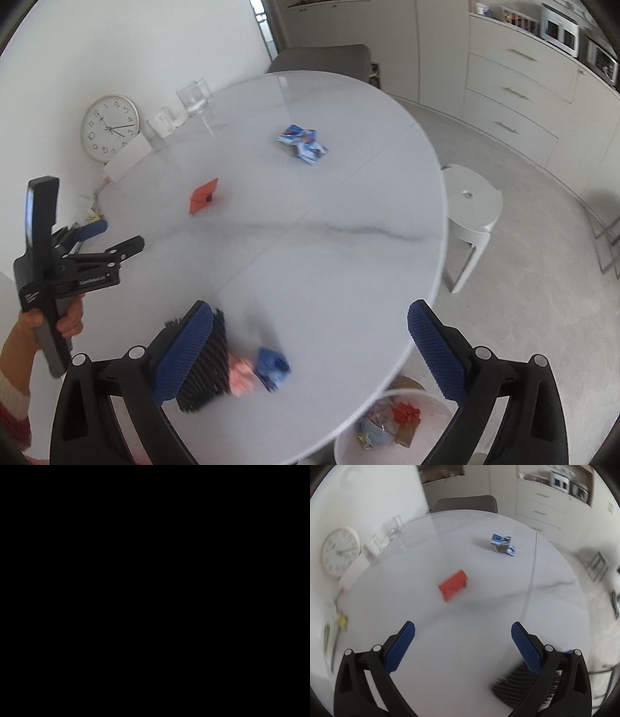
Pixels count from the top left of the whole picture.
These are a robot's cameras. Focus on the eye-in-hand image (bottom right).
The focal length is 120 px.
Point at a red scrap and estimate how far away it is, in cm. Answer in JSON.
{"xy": [453, 585], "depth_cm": 27.9}
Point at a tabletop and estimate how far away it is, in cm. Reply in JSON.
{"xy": [484, 612], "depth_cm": 26.0}
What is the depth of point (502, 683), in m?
0.15
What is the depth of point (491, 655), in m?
0.21
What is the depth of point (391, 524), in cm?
49.4
